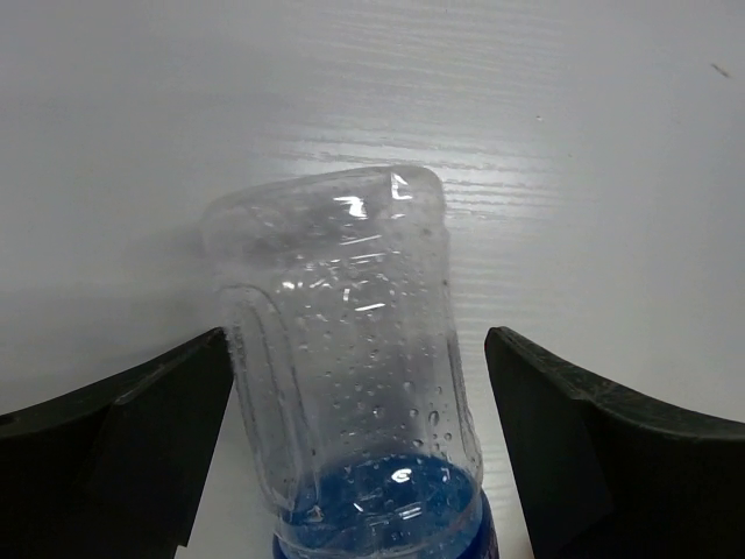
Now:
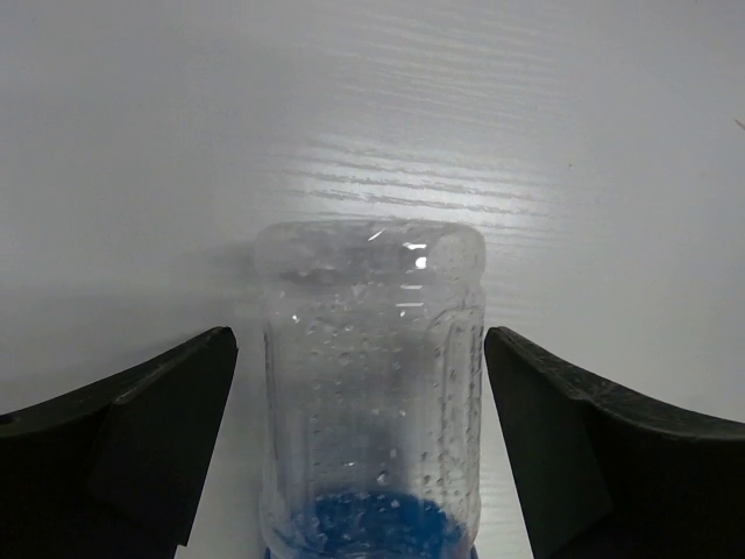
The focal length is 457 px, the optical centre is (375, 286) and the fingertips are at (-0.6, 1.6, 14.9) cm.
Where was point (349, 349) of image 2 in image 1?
[315, 321]
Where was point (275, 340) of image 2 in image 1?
[238, 320]
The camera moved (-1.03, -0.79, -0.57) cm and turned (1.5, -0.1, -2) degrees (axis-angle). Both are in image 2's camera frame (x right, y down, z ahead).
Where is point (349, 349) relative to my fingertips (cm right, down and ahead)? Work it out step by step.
In image 1: (315, 321)
Lens distortion: small
Corrected for the turn = (315, 321) rotated by (-1.5, 0.1, 2) degrees = (314, 331)
Disparity in x = 314 − 349 = -35 px
Pixels from centre = 314 − 375 = -61 px
Depth = (focal length × move right − pixels from centre × move ahead) ÷ disparity = (457 × (-1.03) − (-61) × (-0.57)) ÷ (-35) = (-470.71 − 34.77) ÷ (-35) = -505.48 ÷ (-35) = 14.4 cm
Right of the camera = (x − centre x) × depth ÷ focal length = (349 − 375) × 14.4 ÷ 457 = -0.8 cm
Down from the camera = (y − centre y) × depth ÷ focal length = (349 − 286) × 14.4 ÷ 457 = 2.0 cm
From the fingertips = (right, down, depth) − fingertips = (-0.8, 2.0, 14.4) − (-0.6, 1.6, 14.9) = (-0.2, 0.4, -0.5) cm
Between the fingers? yes
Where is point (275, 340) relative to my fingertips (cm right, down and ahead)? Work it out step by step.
In image 1: (238, 320)
Lens distortion: small
Corrected for the turn = (238, 320) rotated by (-1.5, 0.1, 2) degrees = (237, 327)
Disparity in x = 237 − 275 = -38 px
Pixels from centre = 237 − 375 = -138 px
Depth = (focal length × move right − pixels from centre × move ahead) ÷ disparity = (457 × (-1.03) − (-138) × (-0.57)) ÷ (-38) = (-470.71 − 78.66) ÷ (-38) = -549.37 ÷ (-38) = 14.5 cm
Right of the camera = (x − centre x) × depth ÷ focal length = (275 − 375) × 14.5 ÷ 457 = -3.2 cm
Down from the camera = (y − centre y) × depth ÷ focal length = (340 − 286) × 14.5 ÷ 457 = 1.7 cm
From the fingertips = (right, down, depth) − fingertips = (-3.2, 1.7, 14.5) − (-0.6, 1.6, 14.9) = (-2.6, 0.1, -0.4) cm
Between the fingers? maybe
